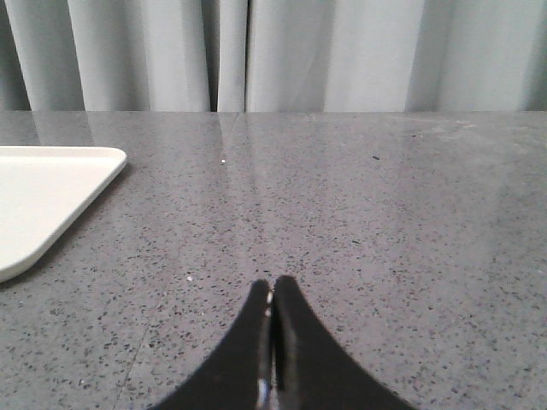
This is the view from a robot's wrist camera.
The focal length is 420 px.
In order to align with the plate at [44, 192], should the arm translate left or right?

The plate at [44, 192]? left.

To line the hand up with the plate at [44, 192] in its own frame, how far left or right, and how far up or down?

Shift 7.9 in to the left and 2.2 in down.

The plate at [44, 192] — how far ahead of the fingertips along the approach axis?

Looks like 9.6 in.

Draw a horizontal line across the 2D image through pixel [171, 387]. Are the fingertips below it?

No.

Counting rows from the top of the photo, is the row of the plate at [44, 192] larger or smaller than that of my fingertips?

The row number is smaller for the plate at [44, 192].

